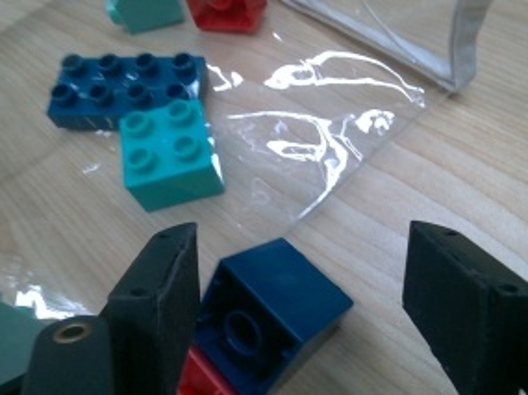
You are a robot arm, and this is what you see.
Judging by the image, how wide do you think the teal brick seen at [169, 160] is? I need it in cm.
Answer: 3.1 cm
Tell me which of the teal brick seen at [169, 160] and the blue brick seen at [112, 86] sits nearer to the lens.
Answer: the teal brick
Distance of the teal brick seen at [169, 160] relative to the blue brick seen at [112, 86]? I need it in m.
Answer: 0.055 m
